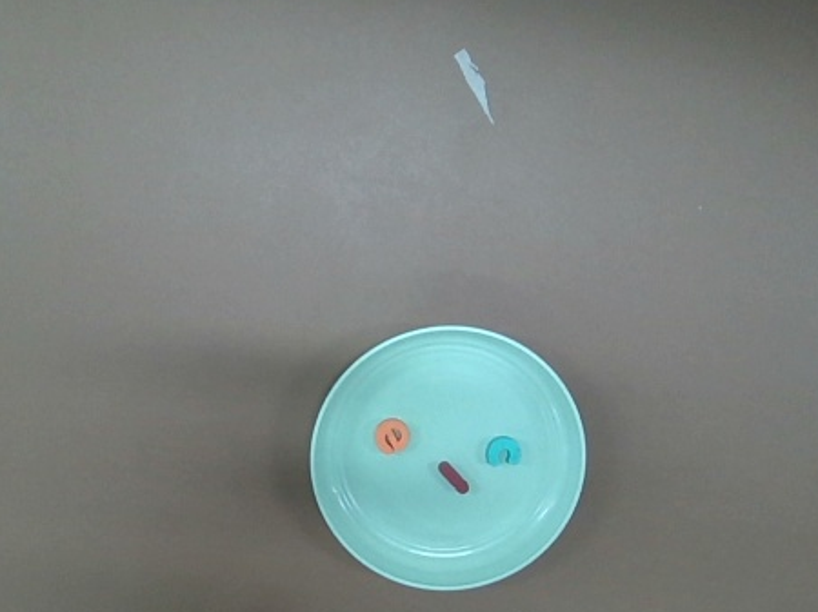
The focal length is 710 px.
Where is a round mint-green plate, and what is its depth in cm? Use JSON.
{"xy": [466, 387], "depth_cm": 51.3}
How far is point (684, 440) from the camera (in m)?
0.523
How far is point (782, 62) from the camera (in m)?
0.479
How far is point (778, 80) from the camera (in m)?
0.481
